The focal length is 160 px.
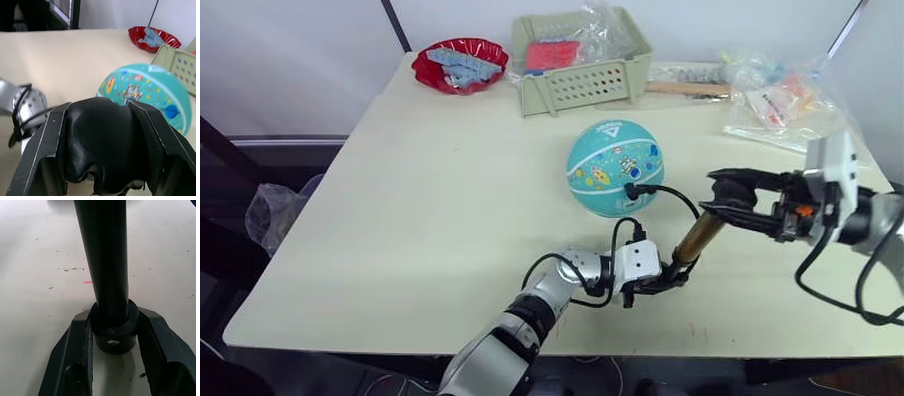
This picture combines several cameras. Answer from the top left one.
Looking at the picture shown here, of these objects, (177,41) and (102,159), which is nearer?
(102,159)

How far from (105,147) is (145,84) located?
7.61 inches

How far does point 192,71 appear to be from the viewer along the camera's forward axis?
0.456m

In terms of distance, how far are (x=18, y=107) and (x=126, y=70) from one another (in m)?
0.190

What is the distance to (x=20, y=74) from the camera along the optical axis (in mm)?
455

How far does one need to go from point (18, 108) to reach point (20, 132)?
0.042 metres

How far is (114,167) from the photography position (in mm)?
64

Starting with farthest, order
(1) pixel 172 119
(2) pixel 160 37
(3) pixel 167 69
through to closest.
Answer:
(2) pixel 160 37 → (3) pixel 167 69 → (1) pixel 172 119

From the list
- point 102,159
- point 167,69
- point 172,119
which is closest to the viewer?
point 102,159

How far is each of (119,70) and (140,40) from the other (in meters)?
0.513

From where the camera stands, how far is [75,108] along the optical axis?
7.9 cm

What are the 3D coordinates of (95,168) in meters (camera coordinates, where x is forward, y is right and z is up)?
(0.064, -0.001, -0.028)

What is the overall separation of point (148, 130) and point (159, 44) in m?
0.658

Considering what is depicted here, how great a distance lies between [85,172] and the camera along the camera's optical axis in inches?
2.47

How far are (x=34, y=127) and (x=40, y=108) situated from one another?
0.035 meters

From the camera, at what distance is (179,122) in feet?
0.784

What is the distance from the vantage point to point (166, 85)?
243 millimetres

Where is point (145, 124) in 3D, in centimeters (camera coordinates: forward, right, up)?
(7.3, 2.1, -1.2)

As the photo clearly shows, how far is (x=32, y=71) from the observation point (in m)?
0.471

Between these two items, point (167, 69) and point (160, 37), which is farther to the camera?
point (160, 37)

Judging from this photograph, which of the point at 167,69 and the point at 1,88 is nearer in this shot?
the point at 1,88

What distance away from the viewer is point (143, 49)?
0.684 m

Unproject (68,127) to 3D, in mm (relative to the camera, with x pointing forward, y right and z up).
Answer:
(72, -13, -13)
